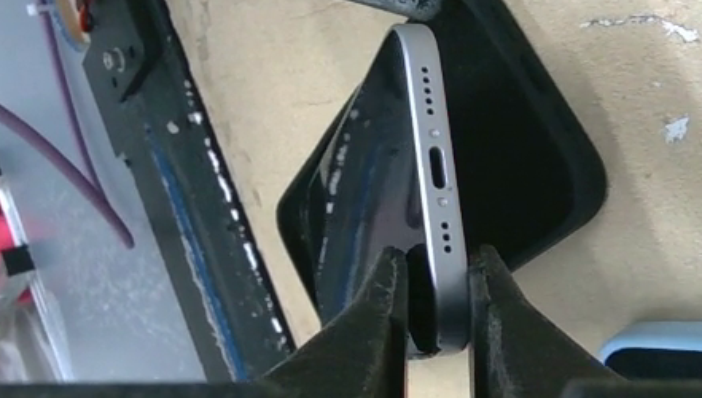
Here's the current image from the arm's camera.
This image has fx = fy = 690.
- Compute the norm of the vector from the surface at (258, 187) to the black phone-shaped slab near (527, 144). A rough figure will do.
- The distance is about 18 cm.
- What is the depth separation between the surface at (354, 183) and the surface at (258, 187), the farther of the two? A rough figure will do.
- 16 cm farther.
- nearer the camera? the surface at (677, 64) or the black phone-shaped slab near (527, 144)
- The surface at (677, 64) is the nearer one.
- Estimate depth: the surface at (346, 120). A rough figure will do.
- Roughly 17 cm from the viewpoint.
